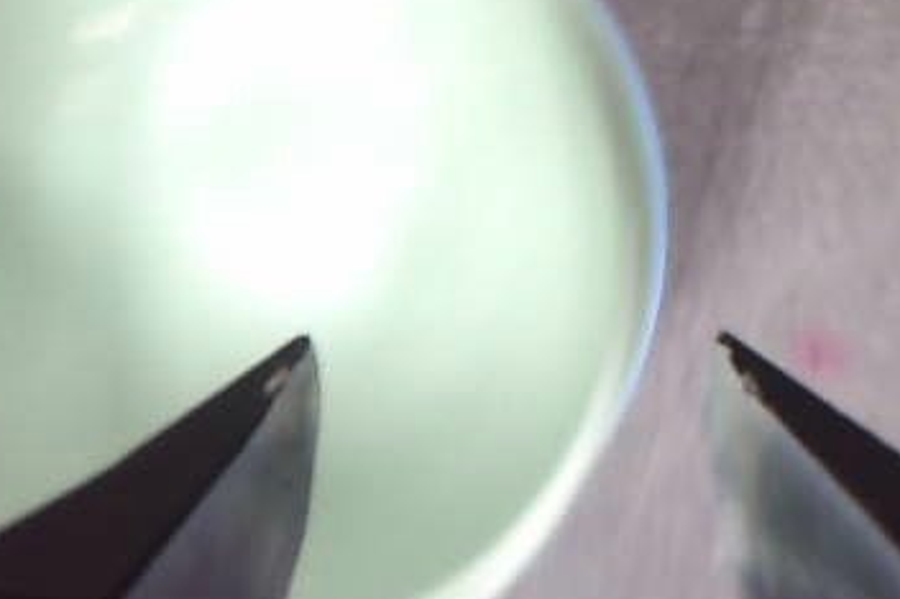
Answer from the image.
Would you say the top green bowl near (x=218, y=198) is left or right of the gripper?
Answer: Going by the photo, left.
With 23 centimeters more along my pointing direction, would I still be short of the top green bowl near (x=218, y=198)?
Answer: no
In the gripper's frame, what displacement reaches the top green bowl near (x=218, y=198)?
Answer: Move 6.0 centimeters left, 2.2 centimeters down and 9.8 centimeters forward.
